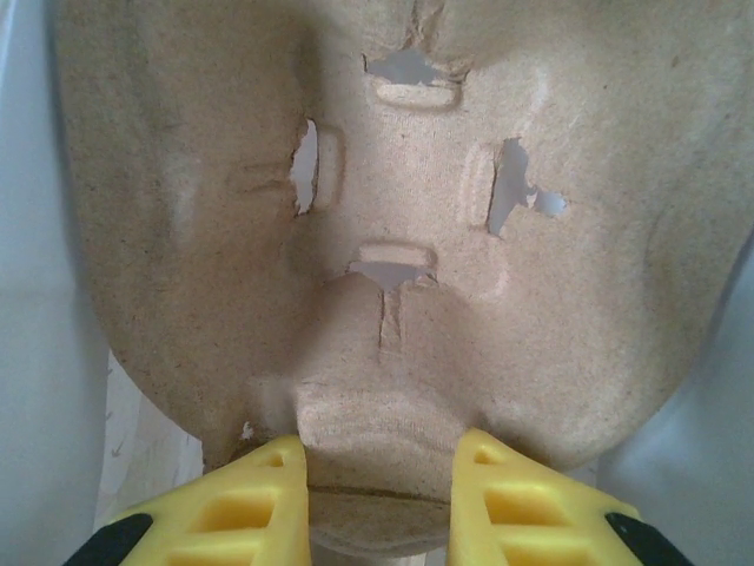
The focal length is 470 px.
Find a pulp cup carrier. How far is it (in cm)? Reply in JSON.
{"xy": [389, 236], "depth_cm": 10.4}
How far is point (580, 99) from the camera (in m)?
0.079
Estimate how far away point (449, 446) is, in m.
0.085
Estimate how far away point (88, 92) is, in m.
0.064
